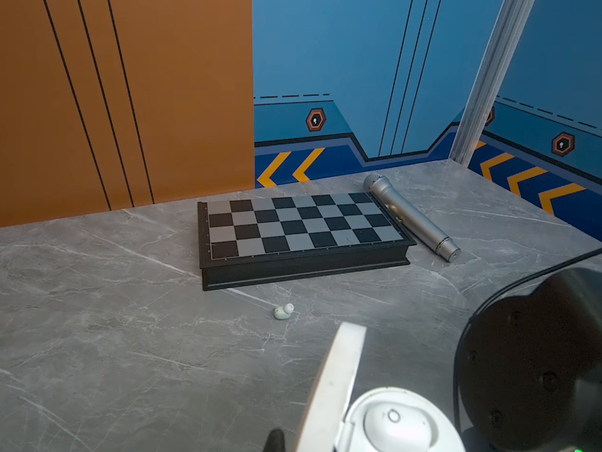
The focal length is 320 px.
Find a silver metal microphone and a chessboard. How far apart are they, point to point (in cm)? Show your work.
Silver metal microphone: at (436, 238), depth: about 52.4 cm
Chessboard: at (321, 235), depth: about 48.2 cm
Difference in the image plane: about 19.0 cm
Depth difference = 52.4 - 48.2 = 4.2 cm
Total distance = sqrt(difference in the image plane^2 + depth difference^2) = sqrt(19.0^2 + 4.2^2) = 19.5 cm
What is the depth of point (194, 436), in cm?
29.5
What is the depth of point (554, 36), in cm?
66.2
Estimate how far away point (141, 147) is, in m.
0.55
